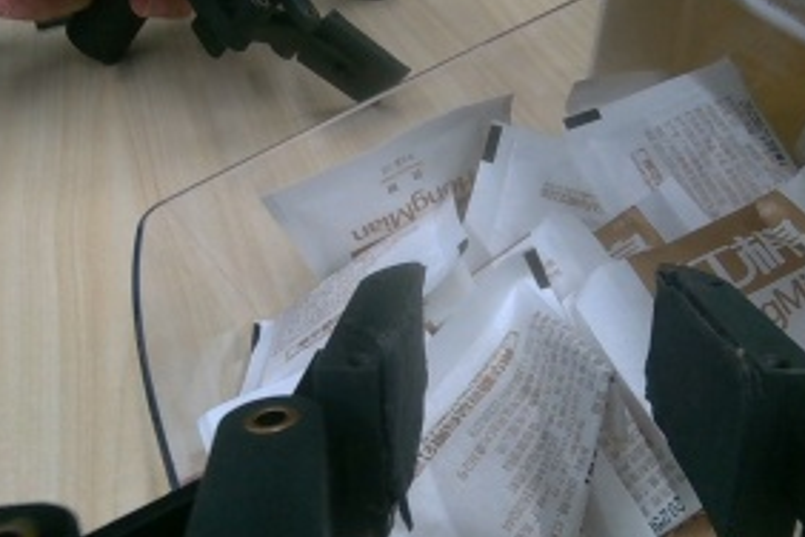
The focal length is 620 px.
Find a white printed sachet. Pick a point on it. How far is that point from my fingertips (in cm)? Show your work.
Where the fingertips would meet: at (530, 304), depth ~ 11.2 cm
White printed sachet: at (349, 204), depth ~ 15.9 cm
Forward = object depth - fingertip depth = 15.9 - 11.2 = 4.7 cm
Right of the fingertips ~ -4.3 cm
Down from the fingertips ~ -2.3 cm
Distance = sqrt(forward**2 + right**2 + down**2) = sqrt(4.7**2 + (-4.3)**2 + (-2.3)**2) = 6.8 cm
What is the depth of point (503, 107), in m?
0.159
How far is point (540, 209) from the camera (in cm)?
15.2
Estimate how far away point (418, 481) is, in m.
0.108
